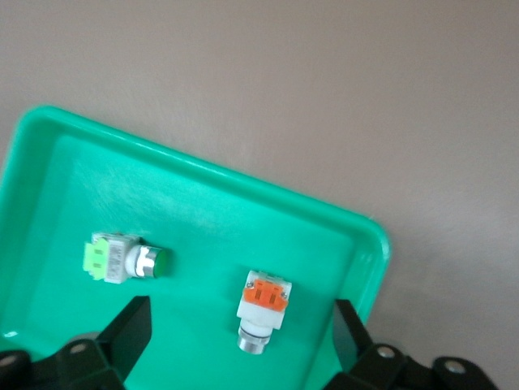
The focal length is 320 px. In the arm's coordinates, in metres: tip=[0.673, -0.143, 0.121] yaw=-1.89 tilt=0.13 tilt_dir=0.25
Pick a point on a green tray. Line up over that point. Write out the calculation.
Green tray: at (79, 176)
Going straight down, the gripper lands at: (257, 278)
Offset right in the image: about -0.169 m
Offset up in the image: about 0.090 m
Image right, in the arm's axes = (cos(yaw), sin(yaw)) = (cos(-1.89), sin(-1.89)) = (-0.314, -0.949)
Image up, in the arm's axes = (-sin(yaw), cos(yaw)) = (0.949, -0.314)
Move = offset right * image right + offset up * image up = -0.169 * (-0.314, -0.949) + 0.090 * (0.949, -0.314) = (0.138, 0.132) m
New position = tip + move = (0.673, -0.143) + (0.138, 0.132) = (0.811, -0.011) m
Length of the move = sqrt(0.138^2 + 0.132^2) = 0.191 m
Lined up to begin with (within 0.02 m)? 0.191 >= 0.02, so no
